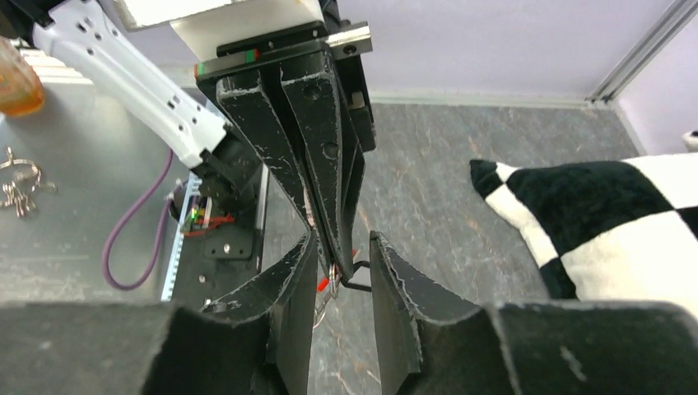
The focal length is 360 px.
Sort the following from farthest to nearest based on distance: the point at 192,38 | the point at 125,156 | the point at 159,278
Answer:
the point at 125,156 > the point at 159,278 > the point at 192,38

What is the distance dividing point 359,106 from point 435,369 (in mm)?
160

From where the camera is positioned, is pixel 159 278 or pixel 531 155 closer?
pixel 159 278

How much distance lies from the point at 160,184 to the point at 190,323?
61.1cm

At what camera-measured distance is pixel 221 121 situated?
1.449 feet

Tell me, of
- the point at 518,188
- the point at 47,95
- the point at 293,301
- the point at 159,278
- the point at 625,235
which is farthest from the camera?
the point at 47,95

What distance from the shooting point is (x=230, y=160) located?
43.9cm

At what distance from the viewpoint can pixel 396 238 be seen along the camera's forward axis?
555 mm

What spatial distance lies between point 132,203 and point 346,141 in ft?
1.598

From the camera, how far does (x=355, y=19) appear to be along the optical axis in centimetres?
64.0

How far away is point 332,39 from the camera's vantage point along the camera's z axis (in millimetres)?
154

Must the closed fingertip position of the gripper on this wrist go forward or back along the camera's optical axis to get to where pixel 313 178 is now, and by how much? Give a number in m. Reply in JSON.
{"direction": "forward", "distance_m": 0.033}

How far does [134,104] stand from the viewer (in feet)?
1.281

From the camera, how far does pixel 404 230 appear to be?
56.4 centimetres

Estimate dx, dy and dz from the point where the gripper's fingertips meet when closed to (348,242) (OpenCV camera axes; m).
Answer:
(0.002, 0.009, 0.061)

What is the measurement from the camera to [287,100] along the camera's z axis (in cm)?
16.1

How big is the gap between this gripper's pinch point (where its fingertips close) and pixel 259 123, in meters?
0.064

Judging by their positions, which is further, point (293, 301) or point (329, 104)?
point (329, 104)

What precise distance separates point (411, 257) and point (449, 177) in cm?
16.9

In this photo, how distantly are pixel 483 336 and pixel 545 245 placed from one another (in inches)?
22.36

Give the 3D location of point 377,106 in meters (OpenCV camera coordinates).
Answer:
(0.059, -0.180, 0.695)

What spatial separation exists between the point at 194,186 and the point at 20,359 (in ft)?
1.927

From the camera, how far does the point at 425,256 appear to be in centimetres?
54.4

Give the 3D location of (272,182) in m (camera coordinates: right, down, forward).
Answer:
(-0.125, -0.027, 0.593)

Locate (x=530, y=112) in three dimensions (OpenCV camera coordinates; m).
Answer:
(0.371, -0.175, 0.716)

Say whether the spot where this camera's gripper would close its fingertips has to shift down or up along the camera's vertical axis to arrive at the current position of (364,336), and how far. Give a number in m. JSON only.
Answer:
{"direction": "down", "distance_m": 0.170}

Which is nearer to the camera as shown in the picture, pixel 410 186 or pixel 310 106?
pixel 310 106
